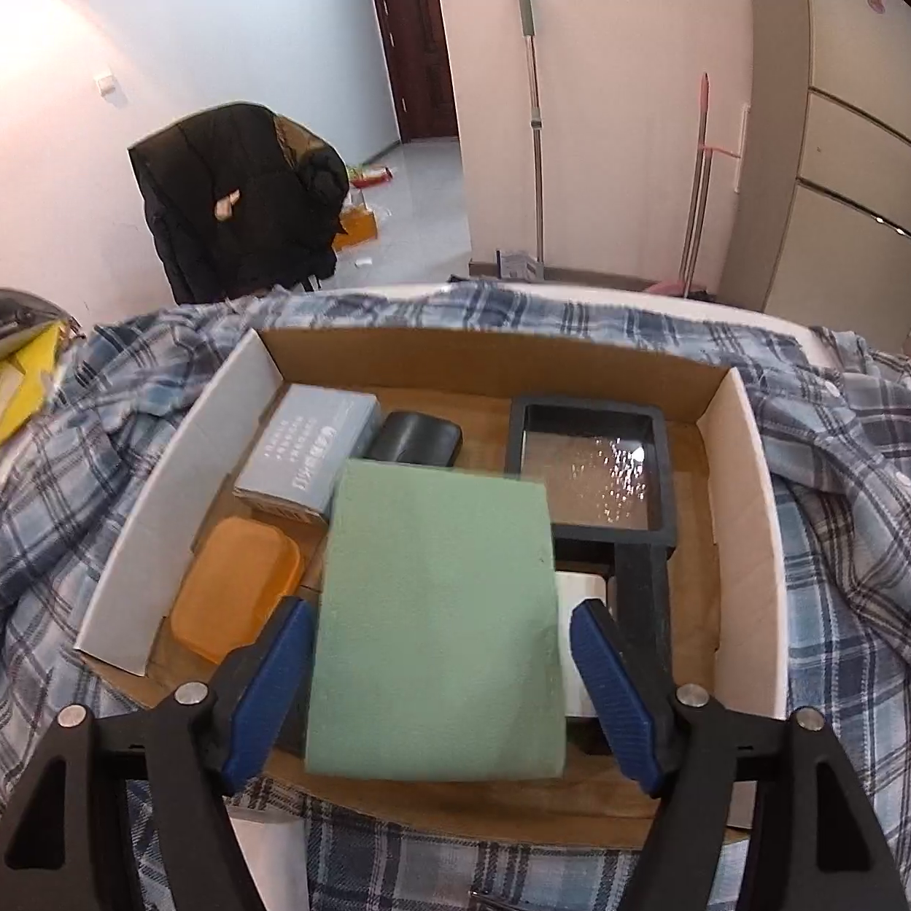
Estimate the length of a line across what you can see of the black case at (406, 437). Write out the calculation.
Physical size ≈ 4.1 cm
Edges: (371, 434), (462, 443)
Size in pixels = √((462 - 371)² + (443 - 434)²) = 91 px
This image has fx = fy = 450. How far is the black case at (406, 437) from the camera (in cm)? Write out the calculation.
Distance from the camera = focal length · physical size / size in pixels = 450 · 4.1 / 91 = 20.3 cm
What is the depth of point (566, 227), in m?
1.309
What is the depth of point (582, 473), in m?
0.177
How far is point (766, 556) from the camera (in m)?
0.119
